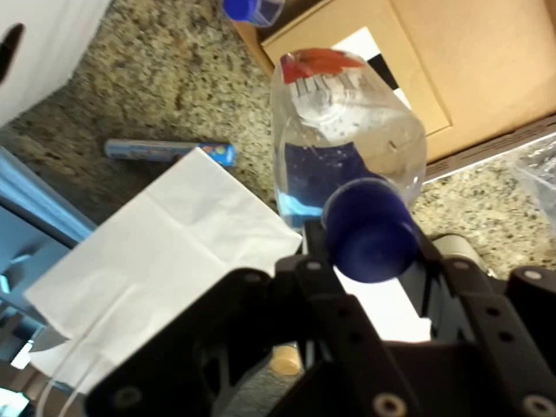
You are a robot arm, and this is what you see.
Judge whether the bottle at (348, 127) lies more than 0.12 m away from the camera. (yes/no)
Yes
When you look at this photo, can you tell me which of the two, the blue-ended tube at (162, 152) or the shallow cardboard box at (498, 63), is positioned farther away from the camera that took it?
The blue-ended tube is the farther one.
